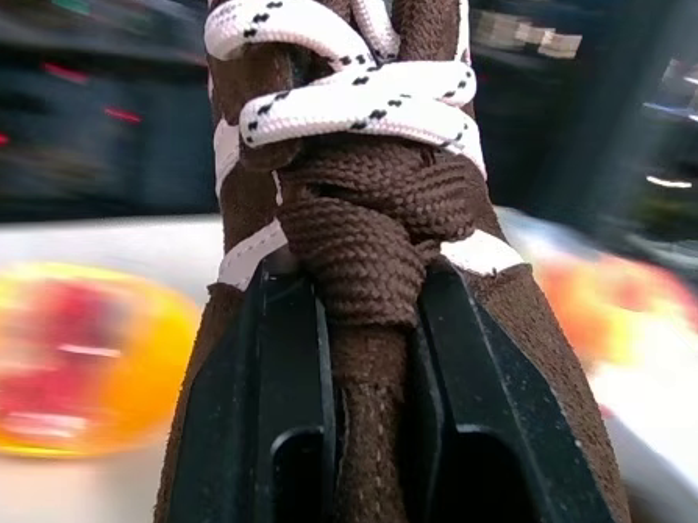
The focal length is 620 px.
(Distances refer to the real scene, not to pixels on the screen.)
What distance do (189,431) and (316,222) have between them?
0.095 ft

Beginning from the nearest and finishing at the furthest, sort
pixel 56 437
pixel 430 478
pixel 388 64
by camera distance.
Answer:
pixel 430 478 → pixel 388 64 → pixel 56 437

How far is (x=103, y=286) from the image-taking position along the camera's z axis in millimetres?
429

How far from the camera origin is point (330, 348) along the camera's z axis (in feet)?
0.231

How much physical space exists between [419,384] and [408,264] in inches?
0.62

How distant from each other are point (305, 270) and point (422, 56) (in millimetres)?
38

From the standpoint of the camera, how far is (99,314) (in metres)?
0.399

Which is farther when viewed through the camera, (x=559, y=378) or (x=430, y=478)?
(x=559, y=378)

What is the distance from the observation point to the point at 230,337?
0.228 ft

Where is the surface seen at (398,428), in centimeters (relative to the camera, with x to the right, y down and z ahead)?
(0.5, 1.8, 6.8)

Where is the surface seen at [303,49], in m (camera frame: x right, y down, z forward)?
(-0.006, -0.029, 0.083)

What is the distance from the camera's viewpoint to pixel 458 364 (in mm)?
66

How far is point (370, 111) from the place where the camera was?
0.077 meters

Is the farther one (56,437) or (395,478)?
(56,437)

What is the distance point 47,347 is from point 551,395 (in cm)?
35.8

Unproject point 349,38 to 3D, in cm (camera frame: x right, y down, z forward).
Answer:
(0.0, -3.0, 8.0)

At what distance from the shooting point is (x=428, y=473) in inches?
2.48

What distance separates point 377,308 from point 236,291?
32mm

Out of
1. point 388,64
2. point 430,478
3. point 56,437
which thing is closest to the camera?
point 430,478

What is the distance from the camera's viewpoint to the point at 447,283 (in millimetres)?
78

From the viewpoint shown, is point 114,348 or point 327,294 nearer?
point 327,294

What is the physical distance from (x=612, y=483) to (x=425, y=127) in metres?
0.047

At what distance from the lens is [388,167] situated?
0.079 meters
